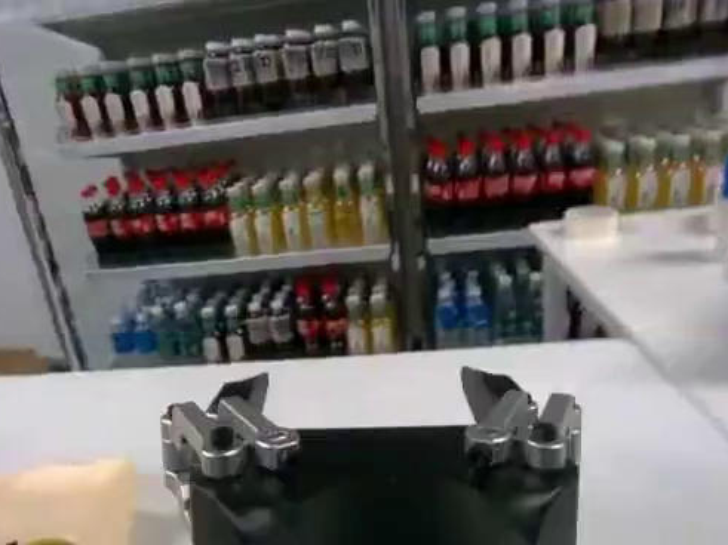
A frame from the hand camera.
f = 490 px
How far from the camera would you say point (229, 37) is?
approx. 154 centimeters

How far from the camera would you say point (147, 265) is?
approx. 137 centimeters

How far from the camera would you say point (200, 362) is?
approx. 148 centimeters

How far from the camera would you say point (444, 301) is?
approx. 133 centimeters

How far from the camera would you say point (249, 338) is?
approx. 145 centimeters

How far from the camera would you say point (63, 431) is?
approx. 50 centimeters

